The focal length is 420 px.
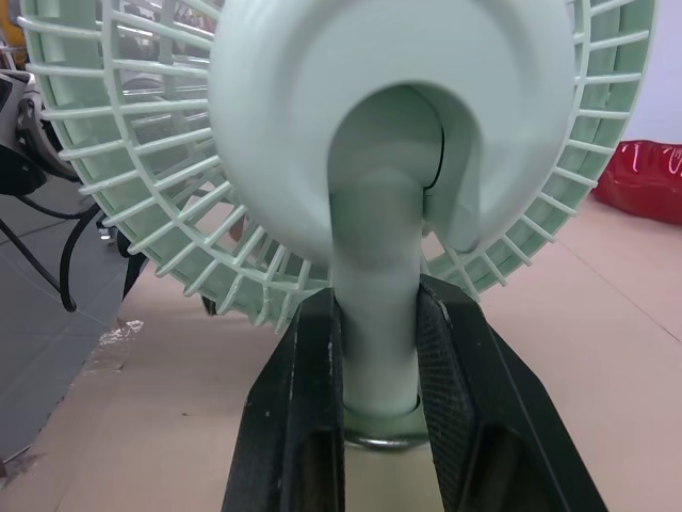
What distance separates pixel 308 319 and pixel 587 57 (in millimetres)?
87

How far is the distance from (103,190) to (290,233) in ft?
0.18

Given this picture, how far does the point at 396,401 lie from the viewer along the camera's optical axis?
9.5 centimetres

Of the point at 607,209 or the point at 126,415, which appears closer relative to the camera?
the point at 126,415

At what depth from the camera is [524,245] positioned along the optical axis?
0.372 feet

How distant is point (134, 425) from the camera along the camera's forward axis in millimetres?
223

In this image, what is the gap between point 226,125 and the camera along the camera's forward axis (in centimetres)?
5.8

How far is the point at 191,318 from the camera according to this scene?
0.31 meters

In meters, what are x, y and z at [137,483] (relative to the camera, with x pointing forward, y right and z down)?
(0.193, -0.095, 0.105)

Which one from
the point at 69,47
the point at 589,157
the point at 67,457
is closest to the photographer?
the point at 69,47

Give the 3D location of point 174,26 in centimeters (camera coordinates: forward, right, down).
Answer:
(8.3, -3.4, -4.7)

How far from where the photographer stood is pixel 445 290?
8.1 centimetres

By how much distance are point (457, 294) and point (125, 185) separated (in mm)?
76

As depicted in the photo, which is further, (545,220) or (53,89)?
(545,220)

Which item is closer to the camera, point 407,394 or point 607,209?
point 407,394

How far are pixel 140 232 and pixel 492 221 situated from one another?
7.8 cm

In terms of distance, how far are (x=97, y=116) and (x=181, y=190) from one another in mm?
22

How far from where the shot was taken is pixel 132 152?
89 mm

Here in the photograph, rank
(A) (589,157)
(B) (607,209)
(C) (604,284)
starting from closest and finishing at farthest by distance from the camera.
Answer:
(A) (589,157), (C) (604,284), (B) (607,209)

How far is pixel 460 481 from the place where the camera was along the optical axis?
0.06 m

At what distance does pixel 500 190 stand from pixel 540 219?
0.182ft

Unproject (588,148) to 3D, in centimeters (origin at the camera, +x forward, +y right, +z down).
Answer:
(10.3, 6.2, -2.7)

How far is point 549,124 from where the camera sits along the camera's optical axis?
0.199 feet
